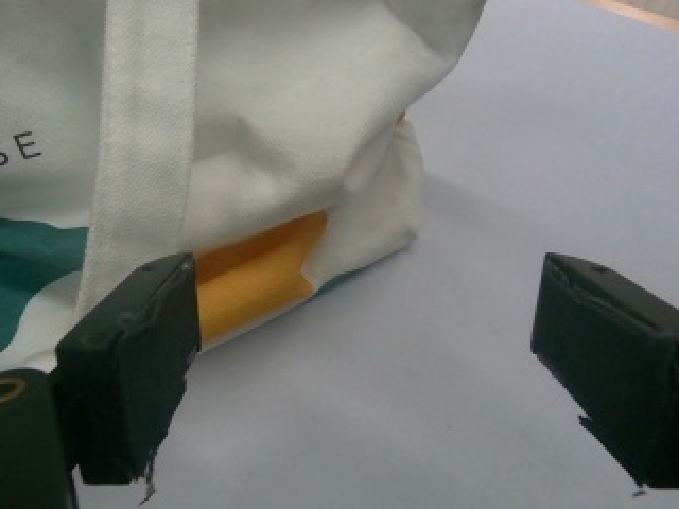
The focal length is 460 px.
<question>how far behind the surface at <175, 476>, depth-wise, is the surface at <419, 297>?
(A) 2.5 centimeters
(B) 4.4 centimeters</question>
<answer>B</answer>
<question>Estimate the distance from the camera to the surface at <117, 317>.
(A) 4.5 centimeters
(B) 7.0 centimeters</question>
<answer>B</answer>
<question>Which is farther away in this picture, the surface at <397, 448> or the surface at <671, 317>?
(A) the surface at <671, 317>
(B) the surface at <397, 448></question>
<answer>B</answer>
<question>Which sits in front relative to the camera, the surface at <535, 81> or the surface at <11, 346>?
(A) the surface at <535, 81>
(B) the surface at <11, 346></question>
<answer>B</answer>
